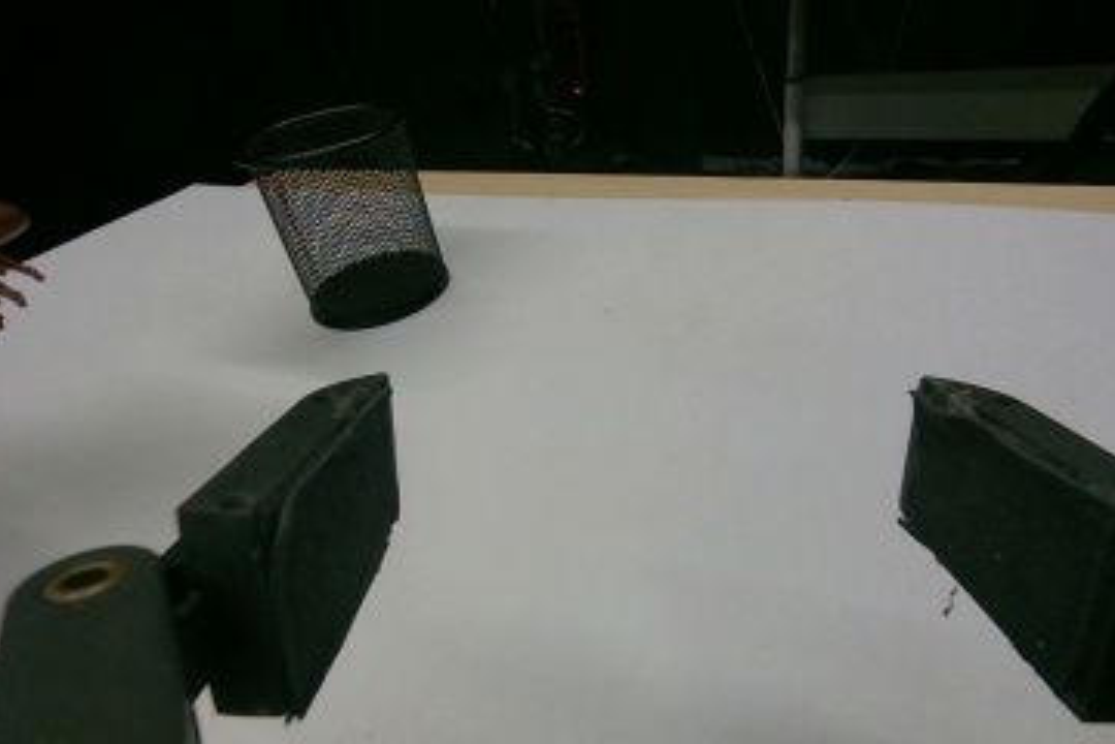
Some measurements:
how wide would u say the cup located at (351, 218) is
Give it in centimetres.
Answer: Best guess: 7.6 centimetres.
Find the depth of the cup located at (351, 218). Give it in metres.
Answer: About 0.337 metres.
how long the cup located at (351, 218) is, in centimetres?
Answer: around 12.6 centimetres
